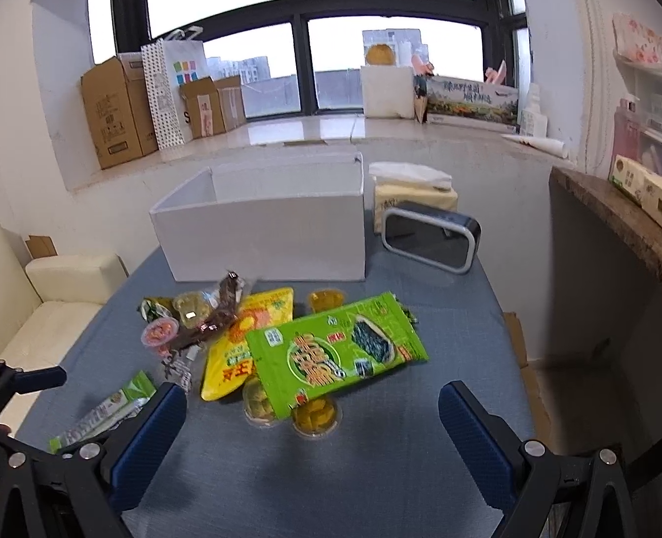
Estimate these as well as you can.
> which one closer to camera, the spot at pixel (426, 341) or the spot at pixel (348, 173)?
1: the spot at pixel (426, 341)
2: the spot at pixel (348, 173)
1
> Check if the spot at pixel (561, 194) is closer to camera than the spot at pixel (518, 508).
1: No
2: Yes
1
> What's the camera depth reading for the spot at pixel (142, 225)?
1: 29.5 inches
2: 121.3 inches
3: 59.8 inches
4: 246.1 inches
1
